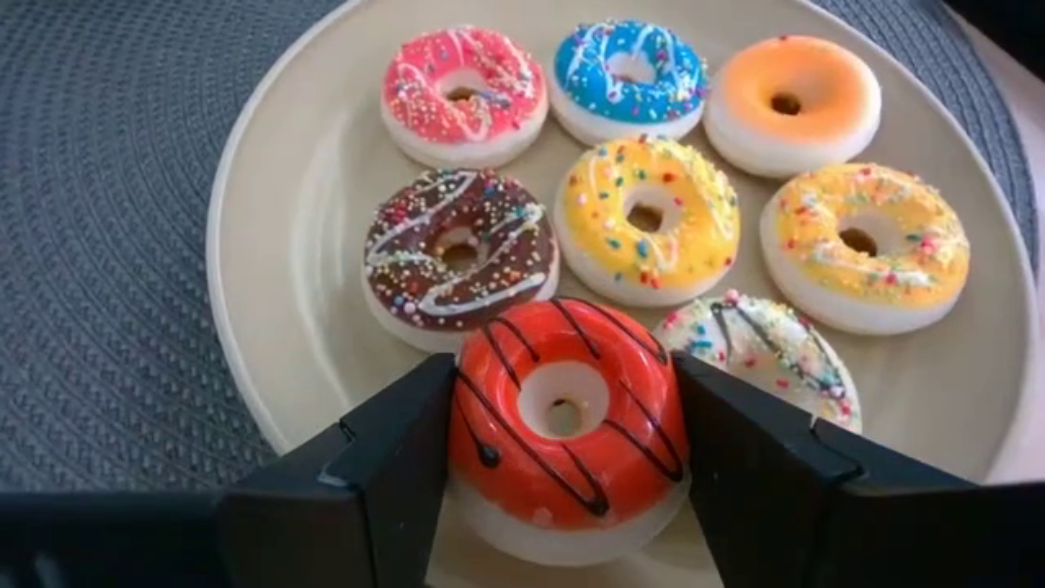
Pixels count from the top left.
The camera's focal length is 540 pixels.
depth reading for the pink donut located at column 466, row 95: 157mm
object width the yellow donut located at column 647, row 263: 47mm
